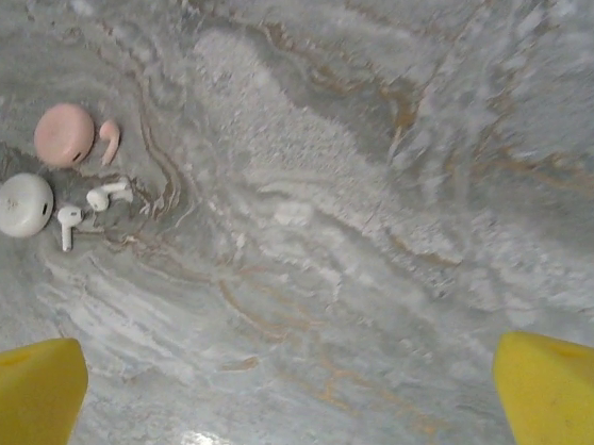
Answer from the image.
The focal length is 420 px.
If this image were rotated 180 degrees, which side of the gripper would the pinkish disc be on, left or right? Right
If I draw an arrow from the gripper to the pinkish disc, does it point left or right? Left
